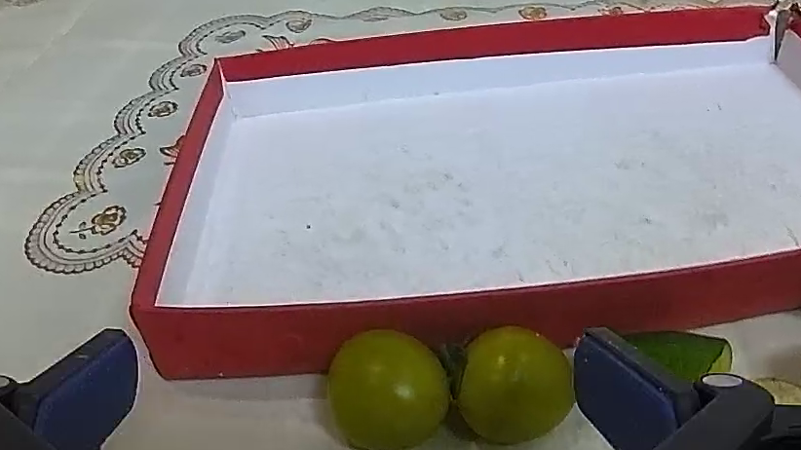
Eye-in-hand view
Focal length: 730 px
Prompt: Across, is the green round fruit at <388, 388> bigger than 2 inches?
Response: No

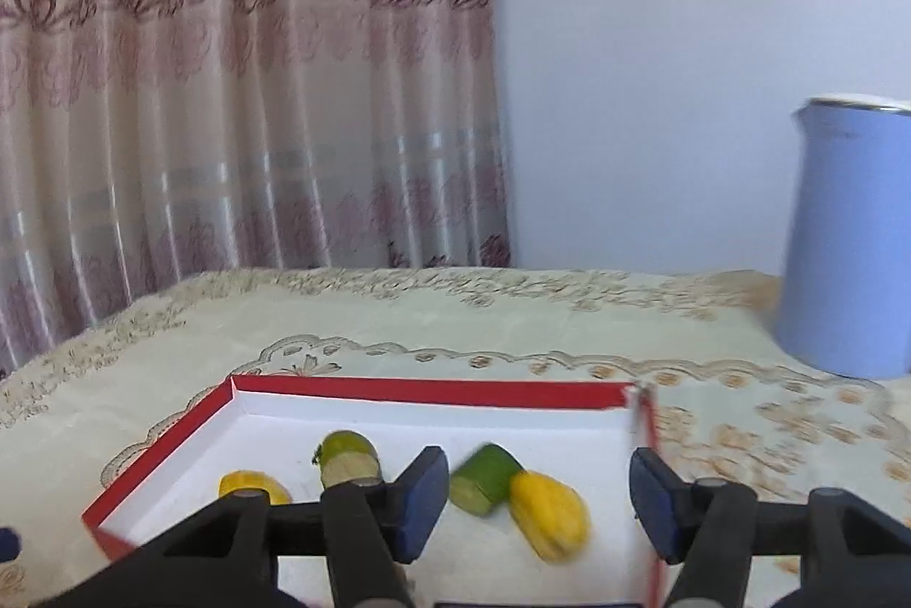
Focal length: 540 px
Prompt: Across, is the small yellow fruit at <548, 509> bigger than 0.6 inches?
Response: Yes

